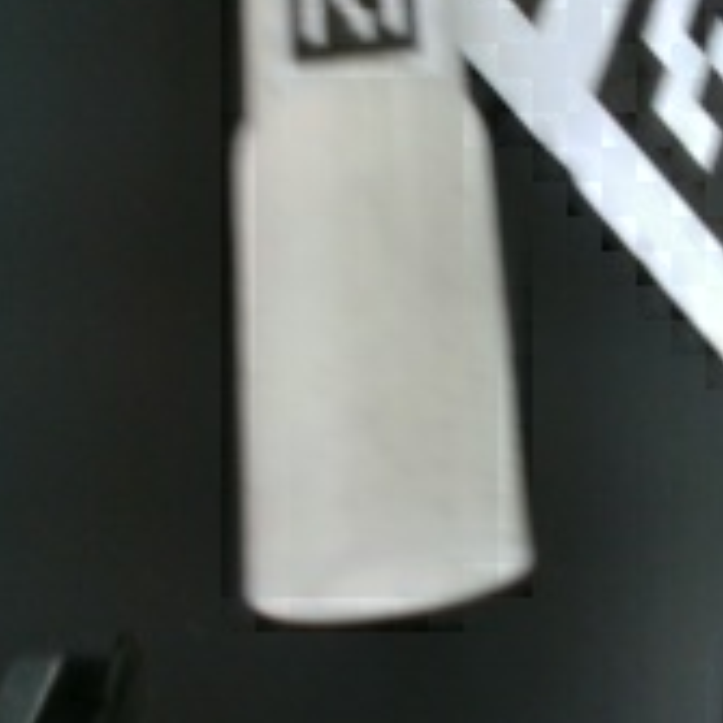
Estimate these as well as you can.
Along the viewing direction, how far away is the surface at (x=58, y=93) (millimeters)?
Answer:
143
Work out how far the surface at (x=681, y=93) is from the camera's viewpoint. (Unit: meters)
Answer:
0.139
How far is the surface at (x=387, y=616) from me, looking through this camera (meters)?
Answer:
0.132
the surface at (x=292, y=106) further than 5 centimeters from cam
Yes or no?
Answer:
yes
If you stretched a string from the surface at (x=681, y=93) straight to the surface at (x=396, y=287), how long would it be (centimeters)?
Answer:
8.1
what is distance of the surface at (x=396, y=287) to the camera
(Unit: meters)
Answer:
0.094
